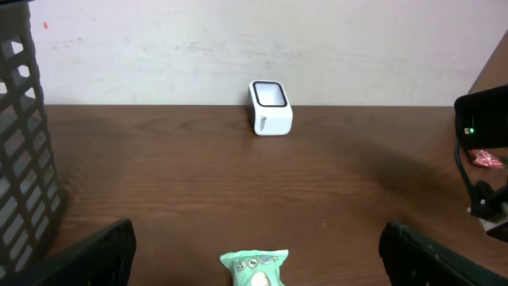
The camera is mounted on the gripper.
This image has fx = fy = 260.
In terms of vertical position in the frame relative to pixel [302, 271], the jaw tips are further up.
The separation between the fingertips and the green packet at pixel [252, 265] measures 23.8cm.
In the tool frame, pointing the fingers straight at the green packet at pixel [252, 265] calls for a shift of 0.3cm to the left and 19.2cm down.
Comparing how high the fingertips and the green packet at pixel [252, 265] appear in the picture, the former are higher.
